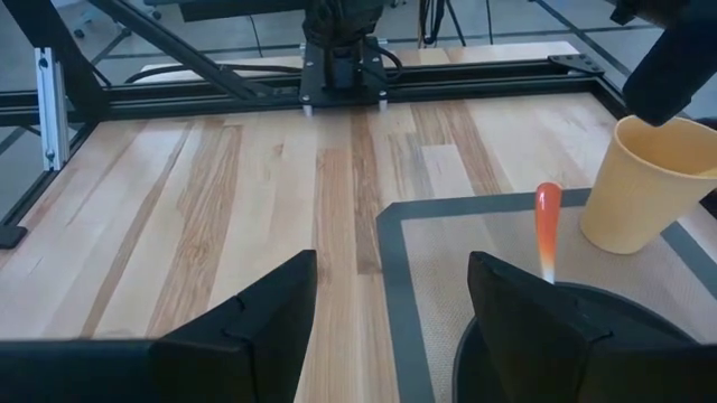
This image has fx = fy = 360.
Q: Give me the range from the camera to the orange utensil seen at (547, 228). Roughly is fine. Answer in a sentence.
A: The estimated depth of the orange utensil seen at (547, 228) from the camera is 23cm.
Q: Does the spot at (363, 189) sit beyond the 29cm mark from the camera? (yes/no)
A: yes
Q: Quick one: depth of the spot at (104, 55)? Roughly is fine. Answer in a sentence.
A: The z-distance from the camera to the spot at (104, 55) is 264cm.
Q: Tell me the distance from the viewpoint to the spot at (631, 271). Roughly is fine. Answer in a sentence.
A: Along the camera's viewing axis, the spot at (631, 271) is 32cm out.
Q: Camera-to-spot at (133, 231) range? Roughly is fine. Tell me briefly.
A: Measured from the camera, the spot at (133, 231) is 37cm away.
Q: camera to the spot at (381, 270) distance pls
Roughly is fine. Tell me briefly.
A: The camera is separated from the spot at (381, 270) by 33cm.
